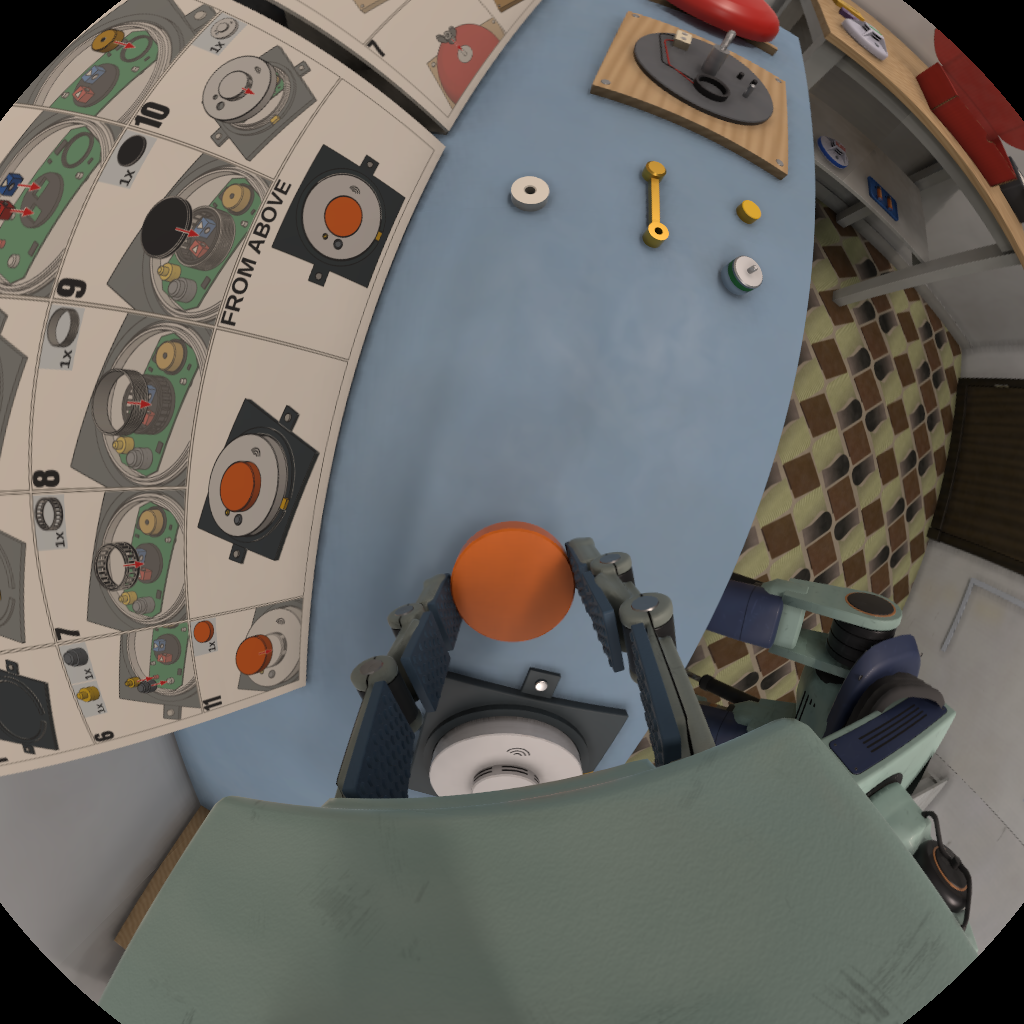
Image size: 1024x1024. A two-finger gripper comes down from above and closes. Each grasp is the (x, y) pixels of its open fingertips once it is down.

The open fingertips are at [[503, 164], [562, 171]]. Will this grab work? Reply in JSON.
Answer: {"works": false, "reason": "misses"}

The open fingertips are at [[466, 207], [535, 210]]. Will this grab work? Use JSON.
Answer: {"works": false, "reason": "finger_hits_object"}

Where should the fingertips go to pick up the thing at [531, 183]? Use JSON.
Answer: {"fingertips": [[495, 194], [564, 199]]}

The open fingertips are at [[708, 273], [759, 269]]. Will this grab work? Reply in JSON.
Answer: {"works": true}

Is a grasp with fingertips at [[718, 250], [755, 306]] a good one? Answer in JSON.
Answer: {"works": true}

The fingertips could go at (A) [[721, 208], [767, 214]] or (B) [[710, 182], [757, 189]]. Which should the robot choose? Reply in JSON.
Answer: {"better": "A", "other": "misses"}

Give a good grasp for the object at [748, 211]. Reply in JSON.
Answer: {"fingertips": [[728, 195], [763, 233]]}

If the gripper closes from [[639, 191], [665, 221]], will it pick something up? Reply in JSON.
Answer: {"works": false, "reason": "slips"}

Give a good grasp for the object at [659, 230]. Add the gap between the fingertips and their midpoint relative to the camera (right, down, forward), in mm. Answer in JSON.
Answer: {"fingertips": [[632, 201], [672, 211]], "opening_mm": 29, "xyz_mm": [94, -205, 192]}

